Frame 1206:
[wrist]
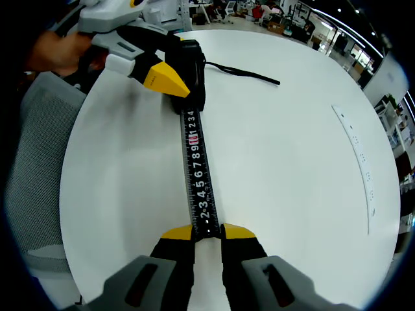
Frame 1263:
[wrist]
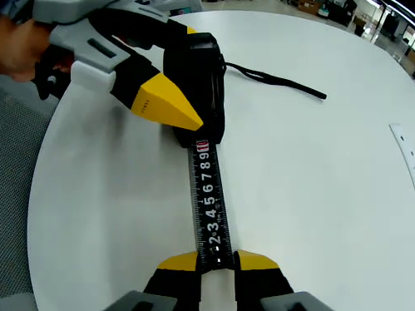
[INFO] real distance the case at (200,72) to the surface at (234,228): 12 centimetres
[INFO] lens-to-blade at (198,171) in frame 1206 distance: 13 centimetres
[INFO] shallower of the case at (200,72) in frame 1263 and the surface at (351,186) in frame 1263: The case at (200,72) in frame 1263
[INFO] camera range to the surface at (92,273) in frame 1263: 11 centimetres
